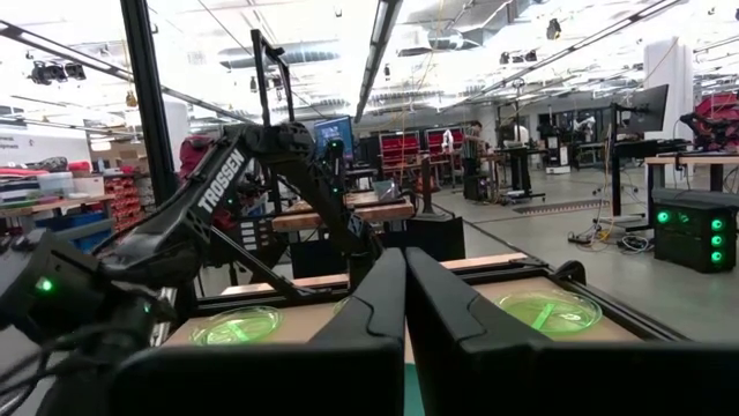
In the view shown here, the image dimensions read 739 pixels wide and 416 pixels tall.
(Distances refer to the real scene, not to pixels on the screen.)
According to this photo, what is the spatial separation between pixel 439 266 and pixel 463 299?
18 millimetres

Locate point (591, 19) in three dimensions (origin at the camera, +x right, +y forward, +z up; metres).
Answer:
(2.897, 4.778, 2.410)

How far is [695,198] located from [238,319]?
12.238 feet

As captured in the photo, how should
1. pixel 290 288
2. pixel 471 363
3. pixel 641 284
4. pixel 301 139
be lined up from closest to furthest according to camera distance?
1. pixel 471 363
2. pixel 301 139
3. pixel 290 288
4. pixel 641 284

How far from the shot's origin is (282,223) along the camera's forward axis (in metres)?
2.03

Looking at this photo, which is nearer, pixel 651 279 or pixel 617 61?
pixel 651 279

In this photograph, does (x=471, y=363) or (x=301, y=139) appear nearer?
(x=471, y=363)

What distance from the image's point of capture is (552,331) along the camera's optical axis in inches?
21.80

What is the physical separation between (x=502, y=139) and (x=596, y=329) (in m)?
5.25

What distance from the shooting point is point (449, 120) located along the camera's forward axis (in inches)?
225.01

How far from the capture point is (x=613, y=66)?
16.715 feet

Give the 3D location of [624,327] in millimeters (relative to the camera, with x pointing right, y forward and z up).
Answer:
(378, 544, -180)

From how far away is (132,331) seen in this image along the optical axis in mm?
324

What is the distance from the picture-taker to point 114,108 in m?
4.93

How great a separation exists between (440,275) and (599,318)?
62.1cm

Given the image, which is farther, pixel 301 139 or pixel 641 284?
pixel 641 284

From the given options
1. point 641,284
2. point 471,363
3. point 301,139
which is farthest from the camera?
point 641,284

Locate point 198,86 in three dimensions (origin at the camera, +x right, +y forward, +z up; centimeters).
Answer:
(-226.9, 494.3, 158.8)

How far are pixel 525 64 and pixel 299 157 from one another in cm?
562.7

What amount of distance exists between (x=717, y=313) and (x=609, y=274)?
0.78 meters

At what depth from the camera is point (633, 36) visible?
4.78 meters

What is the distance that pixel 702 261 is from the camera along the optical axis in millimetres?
2855

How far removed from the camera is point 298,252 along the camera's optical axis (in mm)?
1959
